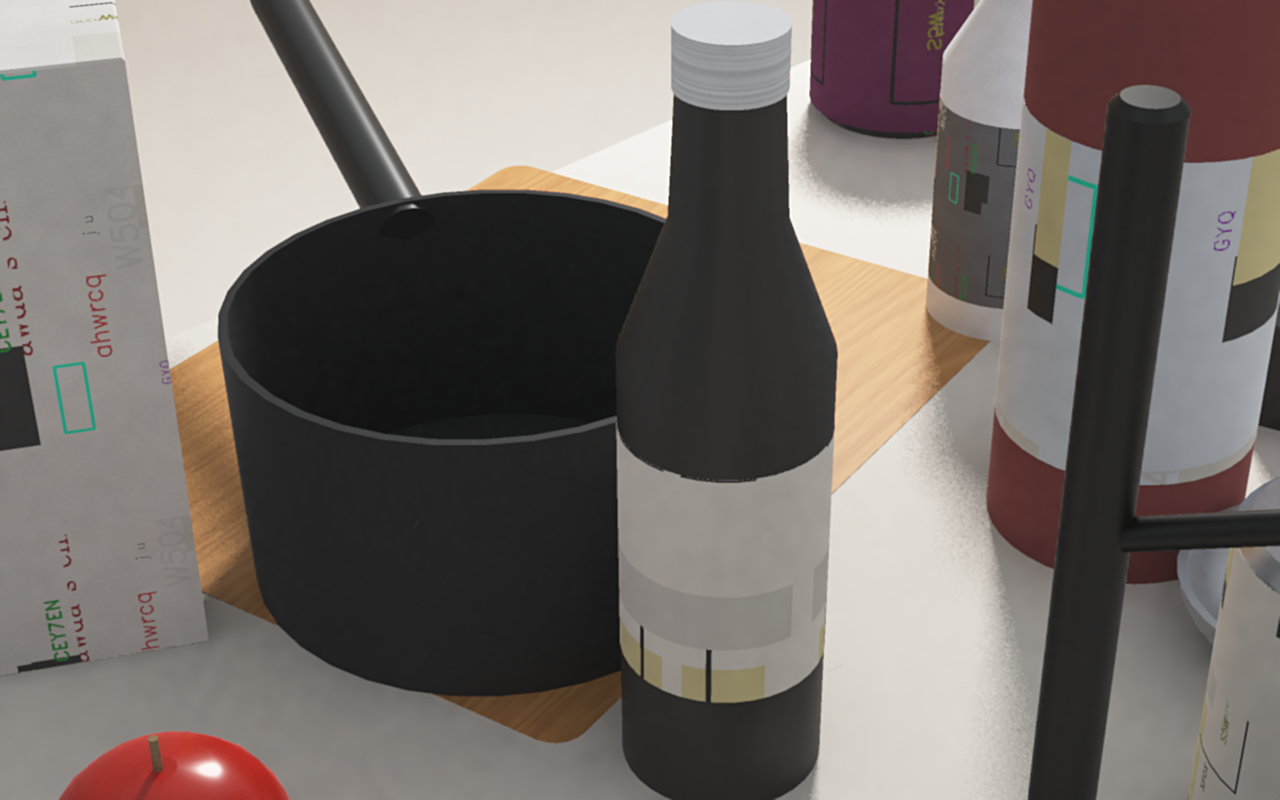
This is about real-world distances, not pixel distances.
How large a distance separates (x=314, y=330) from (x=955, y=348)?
26.1cm

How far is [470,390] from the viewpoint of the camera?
0.790 meters

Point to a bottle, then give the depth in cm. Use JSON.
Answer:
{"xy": [725, 439], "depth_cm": 55.0}

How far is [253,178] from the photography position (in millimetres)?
2421

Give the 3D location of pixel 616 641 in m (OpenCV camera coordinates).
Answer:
(-0.007, 0.076, 0.663)

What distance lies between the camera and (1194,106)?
0.618 metres

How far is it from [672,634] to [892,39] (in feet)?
1.553

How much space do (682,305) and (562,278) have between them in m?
0.226

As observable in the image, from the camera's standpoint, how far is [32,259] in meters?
0.602

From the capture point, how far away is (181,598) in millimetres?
674

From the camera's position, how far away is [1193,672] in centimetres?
66.8

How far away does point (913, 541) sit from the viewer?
73.1cm

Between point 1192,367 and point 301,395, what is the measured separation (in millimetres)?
305

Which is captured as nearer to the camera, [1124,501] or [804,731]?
[1124,501]

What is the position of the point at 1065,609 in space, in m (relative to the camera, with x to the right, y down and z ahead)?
(0.086, 0.043, 0.429)

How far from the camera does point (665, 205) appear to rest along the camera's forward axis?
37.65 inches

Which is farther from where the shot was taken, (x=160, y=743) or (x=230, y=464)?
(x=230, y=464)

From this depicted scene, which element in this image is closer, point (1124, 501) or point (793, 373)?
point (1124, 501)
